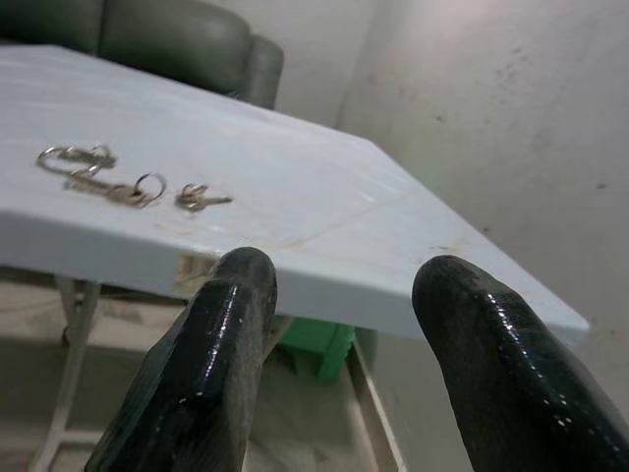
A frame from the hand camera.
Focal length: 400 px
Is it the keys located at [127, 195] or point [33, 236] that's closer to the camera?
point [33, 236]
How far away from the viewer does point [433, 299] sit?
95 mm
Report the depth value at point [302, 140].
780 mm
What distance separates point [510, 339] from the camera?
66 mm
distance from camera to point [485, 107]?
949 mm
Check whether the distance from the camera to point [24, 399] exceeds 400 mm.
yes
